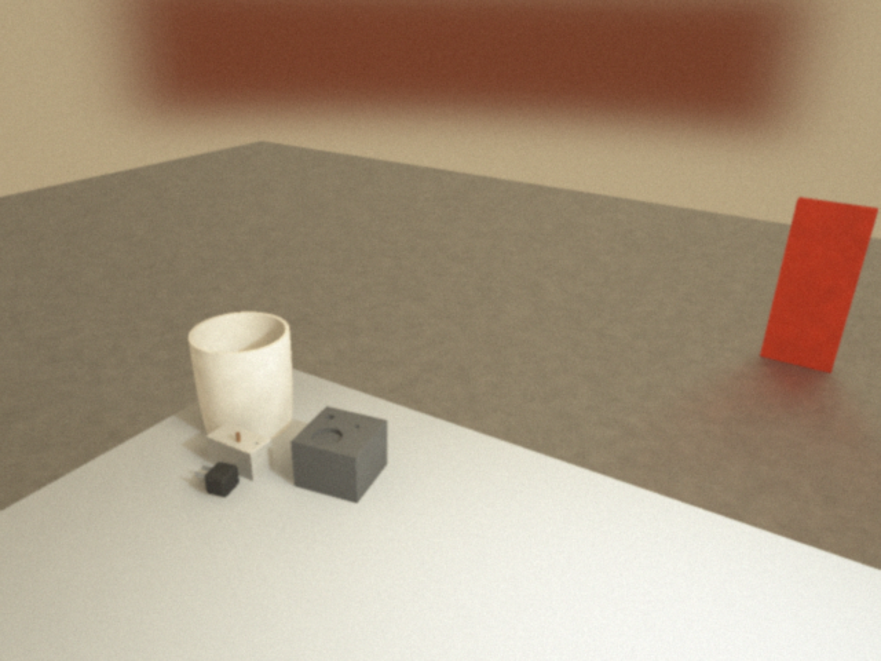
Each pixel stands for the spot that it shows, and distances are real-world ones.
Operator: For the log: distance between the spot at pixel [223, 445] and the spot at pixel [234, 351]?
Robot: 6.3 inches
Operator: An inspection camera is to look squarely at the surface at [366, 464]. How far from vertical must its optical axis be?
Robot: 90°
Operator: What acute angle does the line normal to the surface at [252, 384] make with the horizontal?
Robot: 1°
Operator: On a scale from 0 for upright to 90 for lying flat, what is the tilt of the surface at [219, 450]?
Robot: 0°
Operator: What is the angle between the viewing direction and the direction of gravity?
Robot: 65°
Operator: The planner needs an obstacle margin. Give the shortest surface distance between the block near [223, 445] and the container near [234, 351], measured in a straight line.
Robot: 0.2 inches
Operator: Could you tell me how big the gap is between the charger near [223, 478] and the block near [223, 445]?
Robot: 0.4 inches
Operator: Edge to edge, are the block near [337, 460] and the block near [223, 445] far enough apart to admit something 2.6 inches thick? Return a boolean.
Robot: false
